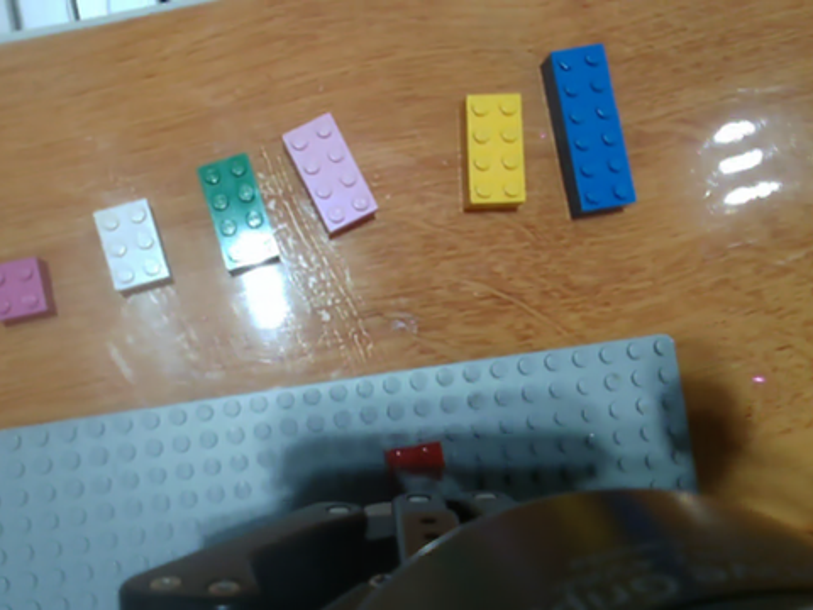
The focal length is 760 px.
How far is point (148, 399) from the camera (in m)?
0.227
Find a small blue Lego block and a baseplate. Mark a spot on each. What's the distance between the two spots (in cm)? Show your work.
Small blue Lego block: pixel (600, 192), depth ≈ 22.3 cm
Baseplate: pixel (9, 517), depth ≈ 22.2 cm
Gap in the image plane ≈ 19.5 cm
Depth gap = 22.3 - 22.2 = 0.1 cm
Total distance = sqrt(gap in the image plane^2 + depth gap^2) = sqrt(19.5^2 + 0.1^2) = 19.5 cm
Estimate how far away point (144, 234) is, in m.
0.220
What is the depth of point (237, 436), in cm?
22.4
